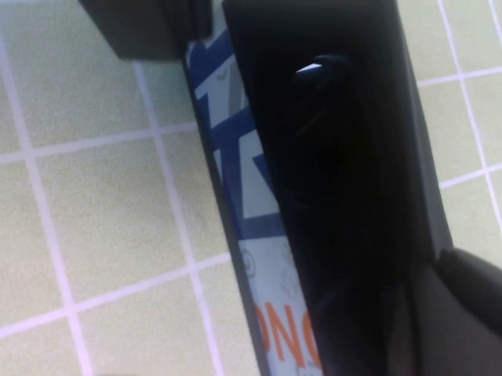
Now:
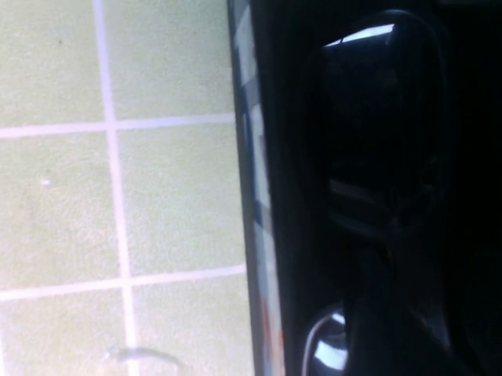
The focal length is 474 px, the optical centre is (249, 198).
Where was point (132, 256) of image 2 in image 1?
[73, 281]
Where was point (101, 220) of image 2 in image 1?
[34, 250]
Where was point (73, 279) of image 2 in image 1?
[12, 319]
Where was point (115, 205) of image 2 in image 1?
[47, 232]
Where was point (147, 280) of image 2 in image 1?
[93, 302]
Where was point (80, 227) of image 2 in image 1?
[12, 262]
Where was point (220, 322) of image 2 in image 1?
[173, 327]
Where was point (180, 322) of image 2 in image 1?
[134, 337]
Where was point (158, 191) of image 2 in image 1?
[89, 211]
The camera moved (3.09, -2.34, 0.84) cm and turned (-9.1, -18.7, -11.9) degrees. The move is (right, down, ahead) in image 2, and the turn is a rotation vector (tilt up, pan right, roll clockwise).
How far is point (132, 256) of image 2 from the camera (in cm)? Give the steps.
Same point in image 1: (73, 281)
Lens distortion: small
Without the rotation = (73, 281) rotated by (9.1, 18.7, 11.9) degrees = (231, 182)
Parallax in x = 231 − 132 = 99 px
Pixels from centre = 231 − 249 = -18 px
Depth = (focal length × move right − pixels from centre × move ahead) / parallax = (474 × 3.09 − (-18) × 0.84) / 99 = (1464.66 − (-15.12)) / 99 = 1479.78 / 99 = 14.9 cm
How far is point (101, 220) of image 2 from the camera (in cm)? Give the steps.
Same point in image 1: (34, 250)
Lens distortion: small
Without the rotation = (34, 250) rotated by (9.1, 18.7, 11.9) degrees = (203, 147)
Parallax in x = 203 − 101 = 102 px
Pixels from centre = 203 − 249 = -46 px
Depth = (focal length × move right − pixels from centre × move ahead) / parallax = (474 × 3.09 − (-46) × 0.84) / 102 = (1464.66 − (-38.64)) / 102 = 1503.3 / 102 = 14.7 cm
